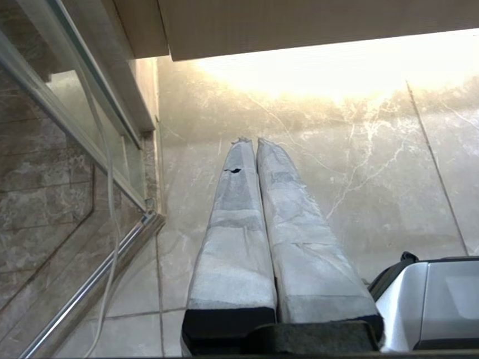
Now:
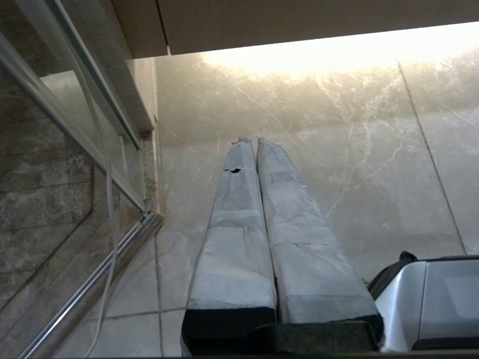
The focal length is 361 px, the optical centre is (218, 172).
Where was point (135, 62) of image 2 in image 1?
[136, 62]
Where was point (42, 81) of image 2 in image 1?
[43, 80]
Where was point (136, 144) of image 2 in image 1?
[137, 144]
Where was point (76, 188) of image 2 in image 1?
[78, 188]
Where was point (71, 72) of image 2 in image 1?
[73, 71]
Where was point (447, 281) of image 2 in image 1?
[449, 283]
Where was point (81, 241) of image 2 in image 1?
[82, 241]
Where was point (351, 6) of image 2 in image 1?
[353, 7]
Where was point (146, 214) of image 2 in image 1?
[147, 214]
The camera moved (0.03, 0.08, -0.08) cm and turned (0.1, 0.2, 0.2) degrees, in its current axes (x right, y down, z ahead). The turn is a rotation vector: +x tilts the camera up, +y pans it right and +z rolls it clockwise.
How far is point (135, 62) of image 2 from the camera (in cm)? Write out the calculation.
Match in image 1: (136, 62)
Lens distortion: small
Without the rotation = (136, 62) rotated by (-0.1, -0.2, -0.2) degrees = (134, 63)
Parallax in x = 134 - 135 = -1 px, too small to triangulate
Estimated depth ~ 60.0 cm
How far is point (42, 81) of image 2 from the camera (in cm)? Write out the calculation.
Match in image 1: (43, 80)
Lens distortion: small
Without the rotation = (43, 80) rotated by (-0.1, -0.2, -0.2) degrees = (41, 81)
Parallax in x = 41 - 42 = -1 px, too small to triangulate
Estimated depth ~ 30.7 cm
